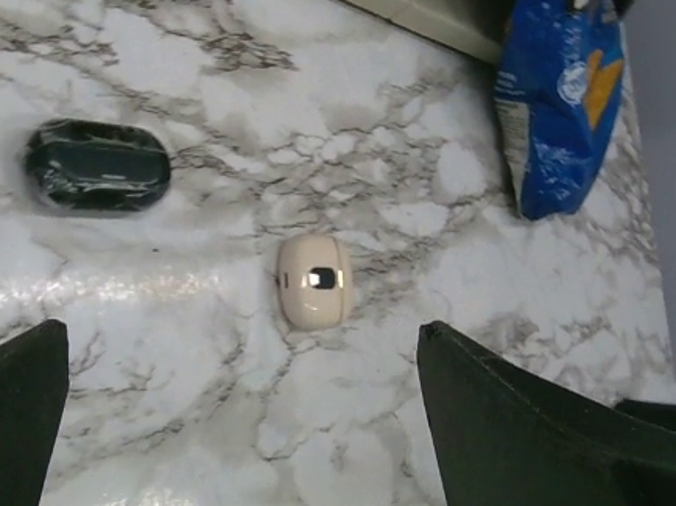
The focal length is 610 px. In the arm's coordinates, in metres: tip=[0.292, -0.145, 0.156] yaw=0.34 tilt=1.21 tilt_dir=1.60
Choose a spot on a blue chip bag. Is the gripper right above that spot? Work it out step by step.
Blue chip bag: pixel (553, 49)
Where the gripper would land: (42, 360)
Offset right in the image ≈ 0.306 m
Offset up in the image ≈ 0.221 m
Image right, in the arm's axes = (cos(yaw), sin(yaw)) = (cos(0.34), sin(0.34)) = (0.943, 0.333)
Image up, in the arm's axes = (-sin(yaw), cos(yaw)) = (-0.333, 0.943)
Move = offset right * image right + offset up * image up = 0.306 * (0.943, 0.333) + 0.221 * (-0.333, 0.943) = (0.215, 0.310) m
Target = tip + move = (0.292, -0.145) + (0.215, 0.310) = (0.507, 0.165) m
Length of the move = sqrt(0.215^2 + 0.310^2) = 0.377 m
Lined up (within 0.02 m)? 0.377 >= 0.02, so no
